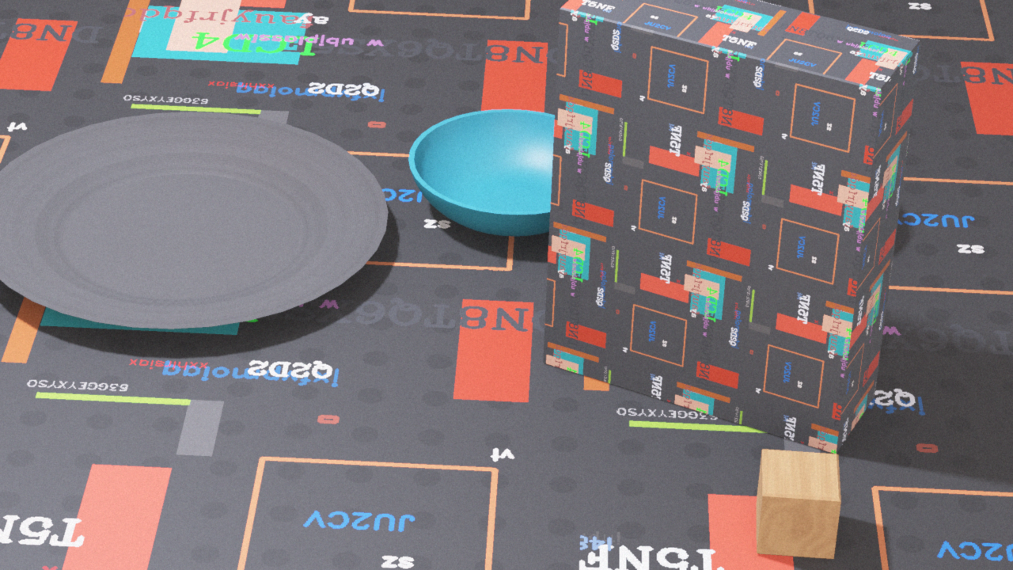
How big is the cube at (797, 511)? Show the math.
Physical size ≈ 4.9 cm
Edge pixels: (794, 556), (802, 452)
Size in the image = √((802 − 794)² + (556 − 452)²) = 104 px
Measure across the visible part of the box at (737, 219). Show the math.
Physical size ≈ 17.0 cm
Edge pixels: (551, 194), (894, 240)
Size in the image = √((894 − 551)² + (240 − 194)²) = 346 px
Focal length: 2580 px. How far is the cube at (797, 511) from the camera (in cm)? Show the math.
Distance from the camera = focal length × physical size ÷ size in the image = 2580 × 4.9 ÷ 104 = 121.6 cm
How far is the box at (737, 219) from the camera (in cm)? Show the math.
Distance from the camera = focal length × physical size ÷ size in the image = 2580 × 17.0 ÷ 346 = 126.8 cm
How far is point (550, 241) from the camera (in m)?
1.295
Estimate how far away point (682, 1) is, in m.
1.233
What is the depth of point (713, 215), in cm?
124.1
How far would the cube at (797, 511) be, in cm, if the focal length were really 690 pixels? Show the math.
Distance from the camera = focal length × physical size ÷ size in the image = 690 × 4.9 ÷ 104 = 32.5 cm
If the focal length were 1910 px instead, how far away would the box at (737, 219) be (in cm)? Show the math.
Distance from the camera = focal length × physical size ÷ size in the image = 1910 × 17.0 ÷ 346 = 93.8 cm
